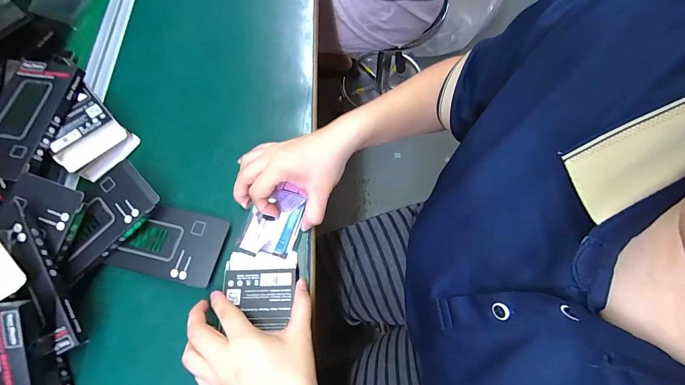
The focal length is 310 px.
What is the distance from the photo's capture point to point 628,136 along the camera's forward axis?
6.32 inches

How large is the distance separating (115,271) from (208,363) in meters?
0.163

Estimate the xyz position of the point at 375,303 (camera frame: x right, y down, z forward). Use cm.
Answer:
(5.6, 18.6, 51.8)

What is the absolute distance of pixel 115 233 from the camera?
0.334m

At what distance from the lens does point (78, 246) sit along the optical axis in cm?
33.3

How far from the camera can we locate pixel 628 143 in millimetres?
159

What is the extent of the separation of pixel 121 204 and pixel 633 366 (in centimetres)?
43.2

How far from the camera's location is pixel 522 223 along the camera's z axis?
0.717 ft

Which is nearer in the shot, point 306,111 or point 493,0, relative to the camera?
point 306,111

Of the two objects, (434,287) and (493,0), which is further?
(493,0)

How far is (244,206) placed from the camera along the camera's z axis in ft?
1.186

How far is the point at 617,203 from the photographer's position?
14.8 cm

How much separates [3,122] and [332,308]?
76.0 cm

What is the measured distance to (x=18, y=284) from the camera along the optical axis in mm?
275

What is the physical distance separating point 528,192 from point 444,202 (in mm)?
78

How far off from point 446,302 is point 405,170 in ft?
2.932

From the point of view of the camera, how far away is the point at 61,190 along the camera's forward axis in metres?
0.324

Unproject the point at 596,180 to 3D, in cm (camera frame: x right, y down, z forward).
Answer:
(13.2, -0.6, 16.1)

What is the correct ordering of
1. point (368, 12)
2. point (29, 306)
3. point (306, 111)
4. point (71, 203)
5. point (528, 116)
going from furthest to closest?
point (368, 12)
point (306, 111)
point (71, 203)
point (29, 306)
point (528, 116)

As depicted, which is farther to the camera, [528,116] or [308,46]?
[308,46]

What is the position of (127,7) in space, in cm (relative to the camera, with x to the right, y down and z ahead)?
(-35.8, -30.7, 51.4)

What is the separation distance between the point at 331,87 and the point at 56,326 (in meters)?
1.052

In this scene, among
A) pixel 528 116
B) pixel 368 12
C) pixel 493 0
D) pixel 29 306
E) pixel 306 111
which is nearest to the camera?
pixel 528 116
